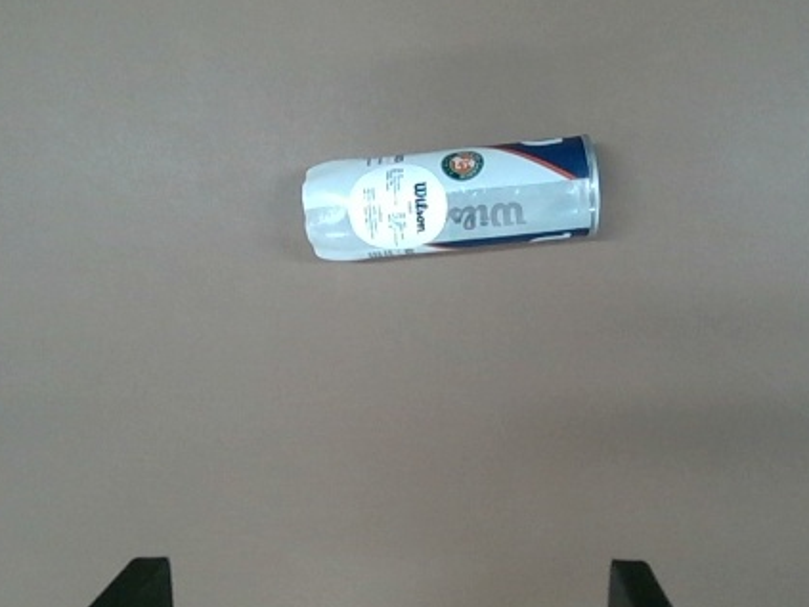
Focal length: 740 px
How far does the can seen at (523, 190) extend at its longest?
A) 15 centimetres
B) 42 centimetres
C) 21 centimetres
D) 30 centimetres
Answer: C)
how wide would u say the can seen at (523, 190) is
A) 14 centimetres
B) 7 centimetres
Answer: B)
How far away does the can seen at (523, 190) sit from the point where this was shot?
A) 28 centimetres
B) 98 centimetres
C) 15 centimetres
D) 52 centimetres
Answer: D)
